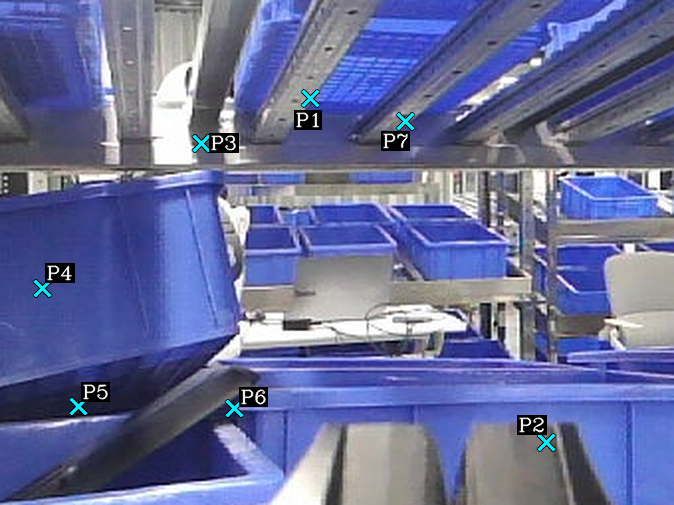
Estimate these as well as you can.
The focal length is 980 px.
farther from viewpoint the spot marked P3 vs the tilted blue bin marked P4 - the spot marked P3
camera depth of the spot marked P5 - 41 inches
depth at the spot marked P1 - 43 inches
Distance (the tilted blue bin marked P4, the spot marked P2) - 36 inches
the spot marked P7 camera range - 50 inches
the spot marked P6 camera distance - 32 inches
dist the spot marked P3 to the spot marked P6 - 24 inches
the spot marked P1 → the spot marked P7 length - 9 inches
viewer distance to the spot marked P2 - 4 inches
